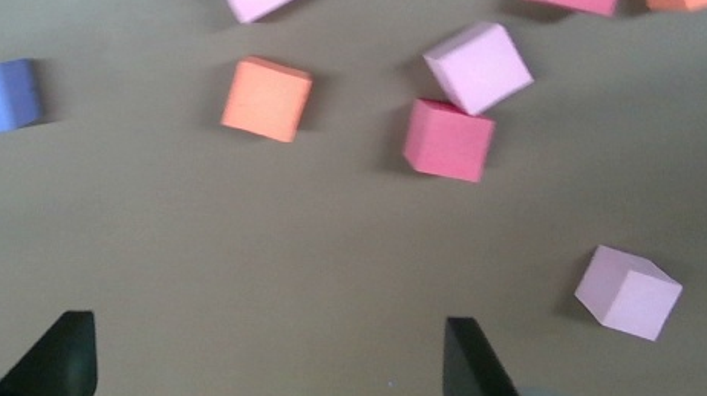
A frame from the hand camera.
L/R of the light pink block near (478, 64) w.r.t. gripper: Right.
wrist-cam vertical offset from the gripper axis to the light pink block near (478, 64): Up 3.3 in.
end effector advance needed to reach the light pink block near (478, 64): 14.4 in.
